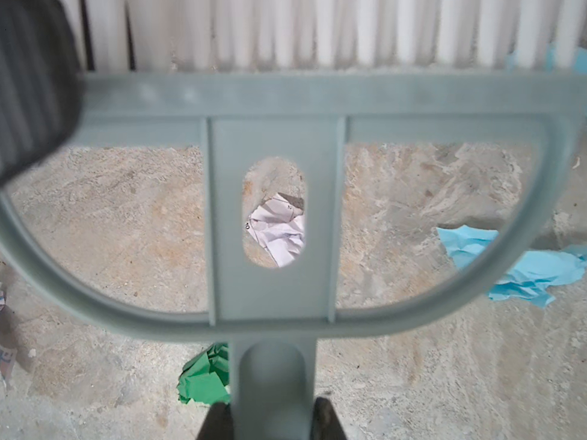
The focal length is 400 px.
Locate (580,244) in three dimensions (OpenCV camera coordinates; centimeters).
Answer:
(17.7, 1.3, 27.0)

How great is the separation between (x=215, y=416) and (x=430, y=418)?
9.40 inches

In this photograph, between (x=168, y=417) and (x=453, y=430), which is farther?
(x=168, y=417)

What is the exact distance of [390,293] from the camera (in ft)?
0.956

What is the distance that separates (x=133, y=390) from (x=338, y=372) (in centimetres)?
16.9

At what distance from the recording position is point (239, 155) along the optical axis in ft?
0.244

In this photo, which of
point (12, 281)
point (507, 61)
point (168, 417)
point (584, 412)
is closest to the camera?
point (507, 61)

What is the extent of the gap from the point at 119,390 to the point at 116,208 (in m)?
0.141

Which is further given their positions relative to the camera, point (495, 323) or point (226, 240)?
point (495, 323)

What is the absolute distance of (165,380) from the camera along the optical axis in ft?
1.065

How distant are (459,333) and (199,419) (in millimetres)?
200

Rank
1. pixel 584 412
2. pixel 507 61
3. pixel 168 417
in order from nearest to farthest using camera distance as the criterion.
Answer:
pixel 507 61, pixel 584 412, pixel 168 417

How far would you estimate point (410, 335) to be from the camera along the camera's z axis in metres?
0.288

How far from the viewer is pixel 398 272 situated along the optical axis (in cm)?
29.1

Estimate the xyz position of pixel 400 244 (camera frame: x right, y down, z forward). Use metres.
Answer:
(0.072, 0.016, 0.291)

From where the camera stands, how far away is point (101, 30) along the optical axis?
6.7 cm

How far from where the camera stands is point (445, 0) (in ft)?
0.238

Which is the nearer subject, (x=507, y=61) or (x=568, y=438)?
(x=507, y=61)

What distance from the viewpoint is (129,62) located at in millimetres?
69

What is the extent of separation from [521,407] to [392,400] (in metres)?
0.077

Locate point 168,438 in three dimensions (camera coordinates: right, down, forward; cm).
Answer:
(-10.1, 16.0, 32.3)

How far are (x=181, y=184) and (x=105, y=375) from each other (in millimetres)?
163

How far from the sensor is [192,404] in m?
0.320
